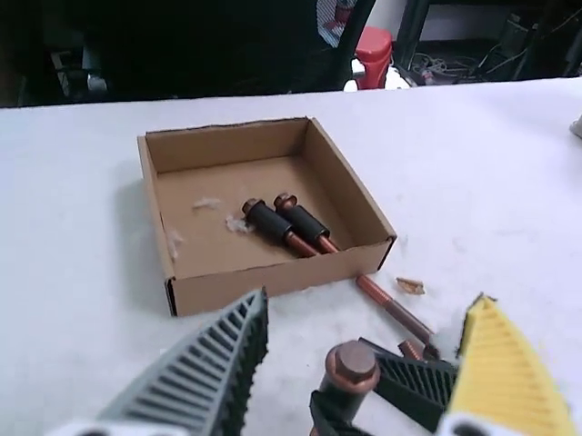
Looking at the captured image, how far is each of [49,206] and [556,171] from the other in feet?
1.673

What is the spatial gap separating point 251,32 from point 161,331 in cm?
55.5

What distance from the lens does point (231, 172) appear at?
39.1 cm

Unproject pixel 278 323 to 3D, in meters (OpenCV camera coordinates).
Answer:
(-0.008, 0.071, 0.280)

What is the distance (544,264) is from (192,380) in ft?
1.146

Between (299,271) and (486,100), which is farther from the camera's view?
(486,100)

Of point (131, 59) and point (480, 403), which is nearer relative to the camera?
point (480, 403)

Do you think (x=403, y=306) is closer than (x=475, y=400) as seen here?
No

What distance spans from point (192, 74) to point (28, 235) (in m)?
0.461

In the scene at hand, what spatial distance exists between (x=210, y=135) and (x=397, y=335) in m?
0.232

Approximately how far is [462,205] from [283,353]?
23.5cm

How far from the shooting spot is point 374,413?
24.3cm

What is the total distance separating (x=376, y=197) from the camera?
0.390m

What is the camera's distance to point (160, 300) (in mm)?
285

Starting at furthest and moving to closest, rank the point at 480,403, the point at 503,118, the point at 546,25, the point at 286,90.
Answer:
the point at 546,25, the point at 286,90, the point at 503,118, the point at 480,403

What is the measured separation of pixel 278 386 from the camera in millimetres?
249

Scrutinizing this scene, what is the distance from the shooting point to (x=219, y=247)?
32.0 centimetres

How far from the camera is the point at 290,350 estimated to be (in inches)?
10.51

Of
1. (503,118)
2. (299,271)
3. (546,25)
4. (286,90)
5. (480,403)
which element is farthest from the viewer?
(546,25)

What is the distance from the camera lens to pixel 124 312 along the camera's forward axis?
276 millimetres

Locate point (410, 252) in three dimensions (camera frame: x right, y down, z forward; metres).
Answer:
(0.099, 0.028, 0.341)

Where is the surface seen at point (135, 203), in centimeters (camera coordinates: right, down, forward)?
(-13.4, -1.4, 35.2)

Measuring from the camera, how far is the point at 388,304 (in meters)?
0.289
